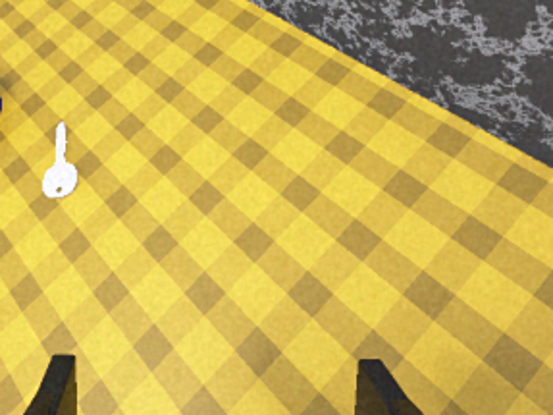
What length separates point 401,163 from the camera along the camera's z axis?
224 mm

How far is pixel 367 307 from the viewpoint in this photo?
8.03 inches

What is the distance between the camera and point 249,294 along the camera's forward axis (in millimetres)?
207

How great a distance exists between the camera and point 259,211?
21.9 cm

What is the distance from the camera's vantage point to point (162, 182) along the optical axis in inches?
8.91

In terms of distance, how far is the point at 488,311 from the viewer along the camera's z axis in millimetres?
203

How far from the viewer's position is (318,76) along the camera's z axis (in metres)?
0.24

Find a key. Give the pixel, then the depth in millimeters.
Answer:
(62, 170), 228 millimeters

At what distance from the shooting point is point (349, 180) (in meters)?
0.22
